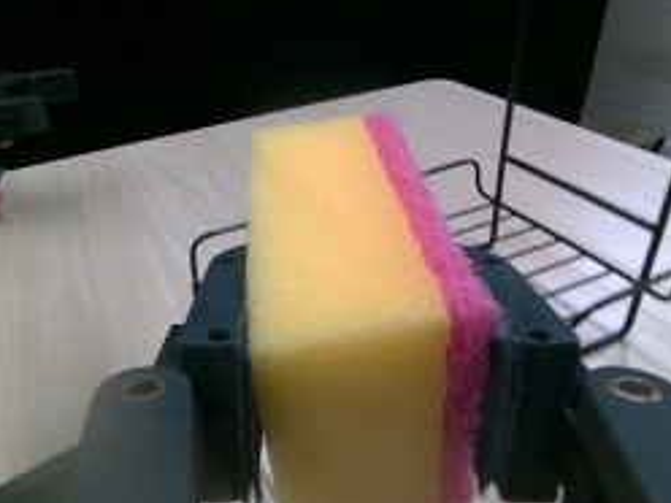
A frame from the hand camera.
Report the depth value at the surface at <298, 493>.
(1) 4.2 cm
(2) 17.3 cm
(3) 8.6 cm
Answer: 3
Report the depth value at the surface at <217, 206>.
(1) 46.1 cm
(2) 24.0 cm
(3) 12.5 cm
(4) 6.5 cm
Answer: 1
Report the depth value at the surface at <382, 71>.
(1) 62.0 cm
(2) 103.2 cm
(3) 37.2 cm
(4) 22.4 cm
Answer: 2
Report the depth value at the surface at <363, 385>.
(1) 10.8 cm
(2) 7.6 cm
(3) 21.9 cm
(4) 15.4 cm
Answer: 2
Report the depth value at the surface at <293, 236>.
(1) 3.3 cm
(2) 9.0 cm
(3) 5.5 cm
Answer: 2
Report the depth value at the surface at <661, 52>.
(1) 202.4 cm
(2) 95.3 cm
(3) 138.9 cm
Answer: 3
